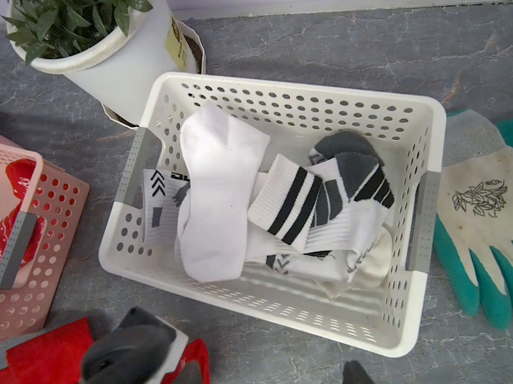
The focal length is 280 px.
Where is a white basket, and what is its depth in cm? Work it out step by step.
Location: (369, 320)
Endpoints: (132, 145), (432, 234)
Size in pixels = √((432 - 132)² + (234 - 145)²) = 313 px
Actual size ≈ 29.5 cm
Distance from the camera = focal length · actual size / size in pixels = 280 · 29.5 / 313 = 26.4 cm
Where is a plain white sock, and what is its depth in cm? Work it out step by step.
Location: (224, 146)
Endpoints: (195, 278), (229, 115)
Size in pixels = √((229 - 195)² + (278 - 115)²) = 167 px
Actual size ≈ 16.2 cm
Distance from the camera = focal length · actual size / size in pixels = 280 · 16.2 / 167 = 27.2 cm
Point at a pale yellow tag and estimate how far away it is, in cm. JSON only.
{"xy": [177, 45], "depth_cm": 33.0}
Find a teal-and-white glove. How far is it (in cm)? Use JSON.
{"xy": [502, 271], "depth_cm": 26.2}
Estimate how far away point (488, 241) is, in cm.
26.8
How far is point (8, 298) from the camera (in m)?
0.310
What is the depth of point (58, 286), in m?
0.373
